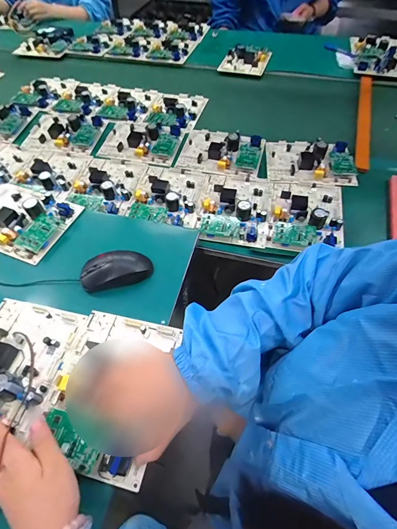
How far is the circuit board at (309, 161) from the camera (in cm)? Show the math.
Edges: (265, 160), (355, 165)
Real size ≈ 20.2 cm
Size in pixels = √((355 - 265)² + (165 - 160)²) = 90 px
Focal length ≈ 300 px
Depth = focal length × real size / size in pixels = 300 × 20.2 / 90 = 67.3 cm
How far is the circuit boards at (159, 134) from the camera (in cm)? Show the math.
Edges: (96, 155), (207, 99)
Real size ≈ 32.7 cm
Size in pixels = √((207 - 96)² + (155 - 99)²) = 124 px
Depth = focal length × real size / size in pixels = 300 × 32.7 / 124 = 79.1 cm
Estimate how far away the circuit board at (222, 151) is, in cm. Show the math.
Edges: (181, 149), (262, 156)
Real size ≈ 18.9 cm
Size in pixels = √((262 - 181)² + (156 - 149)²) = 81 px
Depth = focal length × real size / size in pixels = 300 × 18.9 / 81 = 70.0 cm
